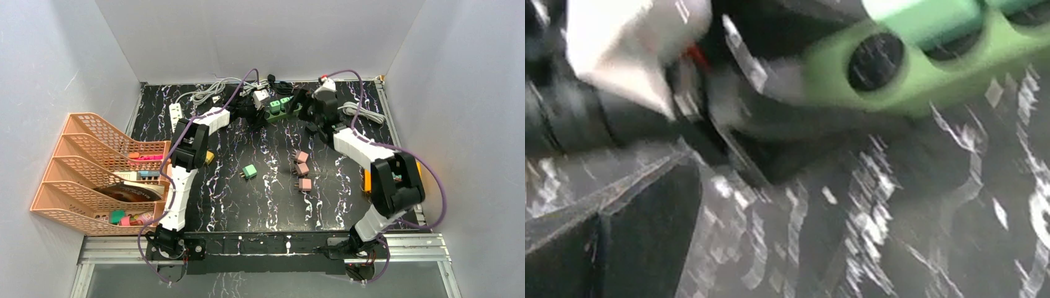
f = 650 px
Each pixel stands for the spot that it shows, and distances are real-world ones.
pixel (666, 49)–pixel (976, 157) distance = 16.0 cm
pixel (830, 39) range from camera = 34.4 cm
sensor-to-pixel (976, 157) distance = 31.5 cm
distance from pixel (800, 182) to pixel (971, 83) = 12.3 cm
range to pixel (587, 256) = 10.5 cm
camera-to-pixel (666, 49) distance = 24.4 cm
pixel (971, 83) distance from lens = 30.9 cm
